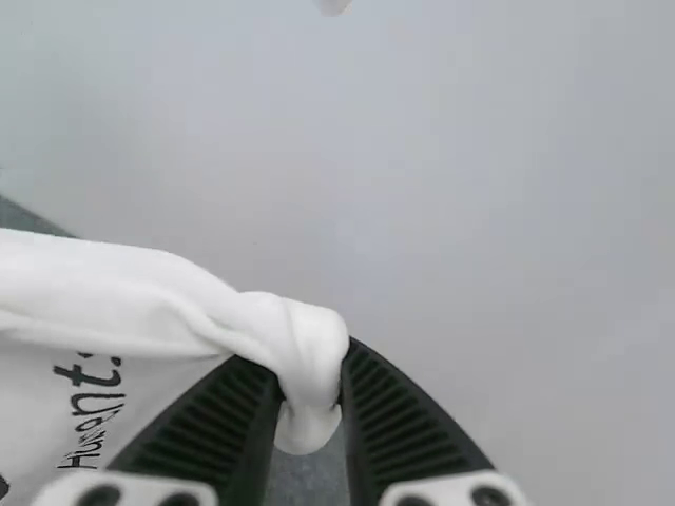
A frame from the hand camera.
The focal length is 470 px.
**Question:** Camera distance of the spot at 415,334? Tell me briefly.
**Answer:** Close to 56.3 cm.

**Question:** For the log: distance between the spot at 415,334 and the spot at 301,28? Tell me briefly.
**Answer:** It's about 34.9 cm.

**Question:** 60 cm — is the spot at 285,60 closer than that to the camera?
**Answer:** Yes.

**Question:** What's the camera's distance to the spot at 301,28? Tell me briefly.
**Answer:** Approximately 38.8 cm.

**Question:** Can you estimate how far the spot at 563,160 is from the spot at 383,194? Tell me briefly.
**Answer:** Straight line: 16.0 cm.

